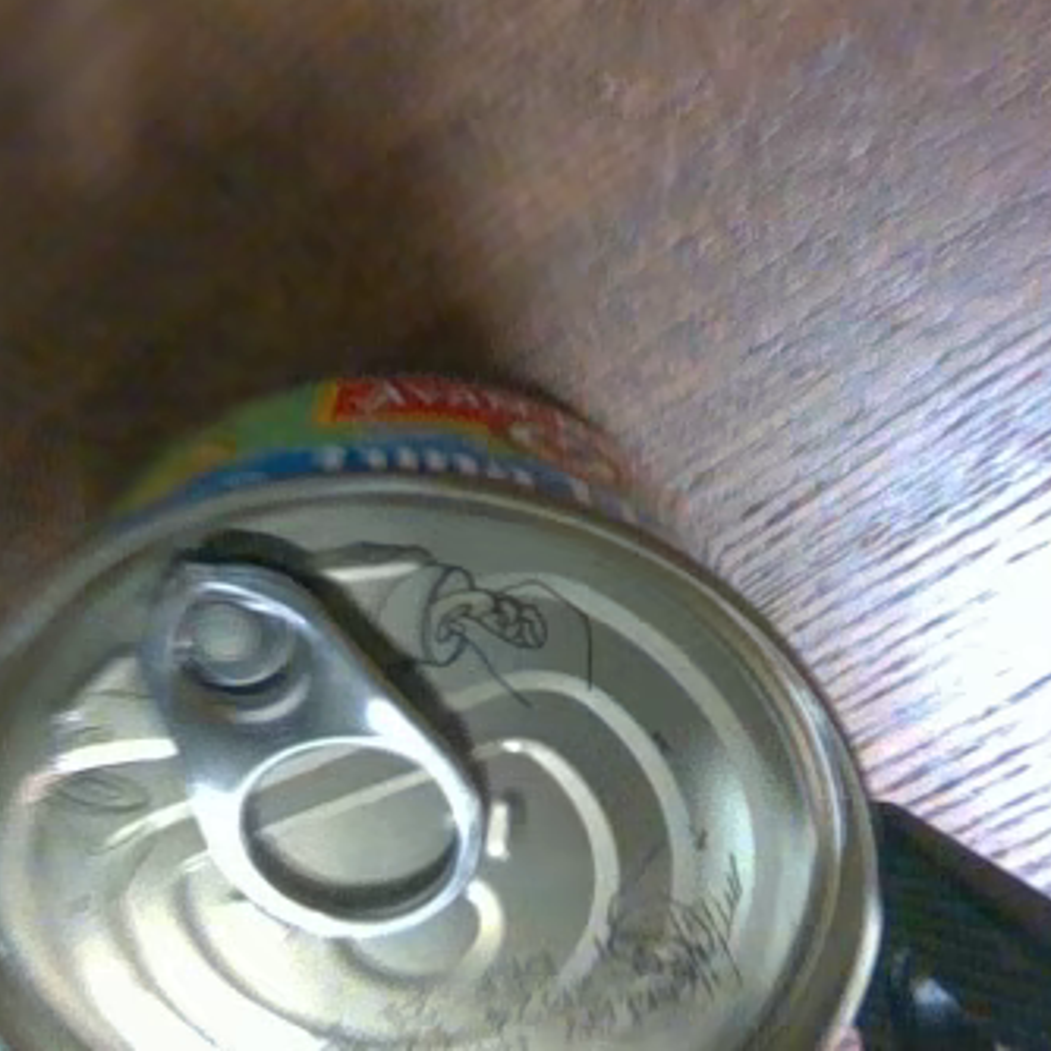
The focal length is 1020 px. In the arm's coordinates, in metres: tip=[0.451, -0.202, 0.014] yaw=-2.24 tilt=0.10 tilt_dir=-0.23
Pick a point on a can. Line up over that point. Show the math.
Can: pixel (388, 703)
Spot straight below the gripper: (375, 856)
Error right in the image ≈ 0.001 m
Error up in the image ≈ 0.024 m
Image right, in the arm's axes = (cos(yaw), sin(yaw)) = (cos(-2.24), sin(-2.24)) = (-0.620, -0.784)
Image up, in the arm's axes = (-sin(yaw), cos(yaw)) = (0.784, -0.620)
Move = error right · image right + error up · image up = 0.001 · (-0.620, -0.784) + 0.024 · (0.784, -0.620) = (0.018, -0.016) m
Target = tip + move = (0.451, -0.202) + (0.018, -0.016) = (0.469, -0.218) m
Distance to move = √(0.018² + (-0.016)²) = 0.024 m
Lined up already (within 0.02 m)? 0.024 ≥ 0.02, so no
